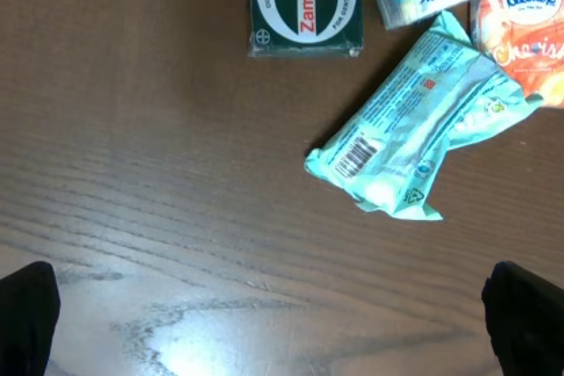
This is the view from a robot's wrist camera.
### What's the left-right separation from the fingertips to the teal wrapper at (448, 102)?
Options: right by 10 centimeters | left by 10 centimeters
right by 10 centimeters

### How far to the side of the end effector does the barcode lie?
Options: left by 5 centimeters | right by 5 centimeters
right by 5 centimeters

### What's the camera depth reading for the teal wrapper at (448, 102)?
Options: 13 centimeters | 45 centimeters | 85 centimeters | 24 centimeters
24 centimeters

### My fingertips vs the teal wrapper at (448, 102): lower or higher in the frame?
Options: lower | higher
lower

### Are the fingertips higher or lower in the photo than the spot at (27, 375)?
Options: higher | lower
higher

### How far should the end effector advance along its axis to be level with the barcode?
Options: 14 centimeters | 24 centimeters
14 centimeters

